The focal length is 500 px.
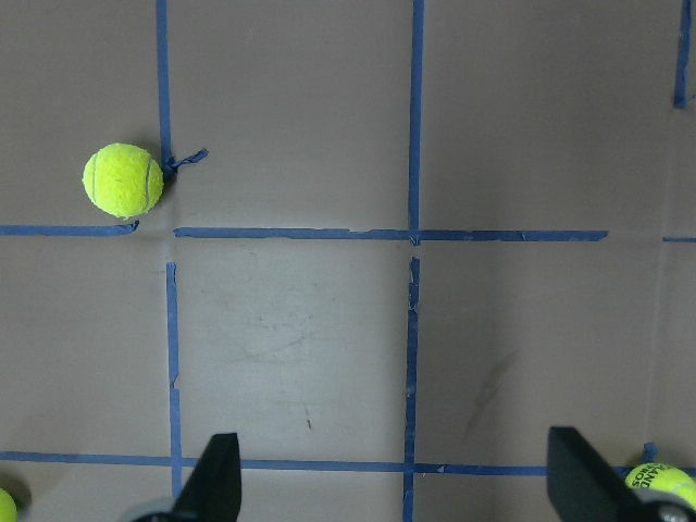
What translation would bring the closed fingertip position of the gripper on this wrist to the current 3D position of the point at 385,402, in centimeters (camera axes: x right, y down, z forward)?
(2.1, 8.6, 35.0)

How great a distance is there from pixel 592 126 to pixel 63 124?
1.656 ft

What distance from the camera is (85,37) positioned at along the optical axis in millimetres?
475

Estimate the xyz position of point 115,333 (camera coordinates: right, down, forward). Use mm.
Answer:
(-241, 74, 510)

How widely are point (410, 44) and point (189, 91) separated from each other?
213mm

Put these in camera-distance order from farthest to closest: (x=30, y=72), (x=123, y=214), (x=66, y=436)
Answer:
(x=66, y=436) → (x=30, y=72) → (x=123, y=214)

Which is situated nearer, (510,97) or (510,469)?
(510,97)

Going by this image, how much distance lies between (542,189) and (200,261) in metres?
0.339

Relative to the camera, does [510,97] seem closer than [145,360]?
Yes

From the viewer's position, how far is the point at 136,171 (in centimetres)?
43.8

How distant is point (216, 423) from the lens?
0.518 m

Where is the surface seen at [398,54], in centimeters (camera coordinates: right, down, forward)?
(4.3, -19.1, 46.9)

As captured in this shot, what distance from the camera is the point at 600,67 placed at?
46.5 cm

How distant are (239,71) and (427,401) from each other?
37.2 centimetres

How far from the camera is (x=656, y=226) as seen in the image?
0.480 metres

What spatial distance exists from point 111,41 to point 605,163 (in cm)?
48.1

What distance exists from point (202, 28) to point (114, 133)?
13.1 centimetres

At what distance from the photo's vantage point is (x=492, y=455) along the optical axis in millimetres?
513

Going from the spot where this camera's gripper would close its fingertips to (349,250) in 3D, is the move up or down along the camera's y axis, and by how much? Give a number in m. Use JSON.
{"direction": "up", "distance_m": 0.068}

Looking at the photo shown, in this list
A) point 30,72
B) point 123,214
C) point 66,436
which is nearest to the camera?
point 123,214

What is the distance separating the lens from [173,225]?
49.5 cm

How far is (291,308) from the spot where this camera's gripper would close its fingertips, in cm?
34.9

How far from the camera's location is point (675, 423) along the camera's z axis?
503 millimetres

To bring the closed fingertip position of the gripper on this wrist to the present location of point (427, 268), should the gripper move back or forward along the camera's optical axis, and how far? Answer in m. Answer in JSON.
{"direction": "forward", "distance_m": 0.332}

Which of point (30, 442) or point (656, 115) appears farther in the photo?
point (30, 442)

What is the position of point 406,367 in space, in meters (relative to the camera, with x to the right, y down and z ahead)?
(0.054, 0.107, 0.505)

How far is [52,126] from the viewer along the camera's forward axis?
486mm
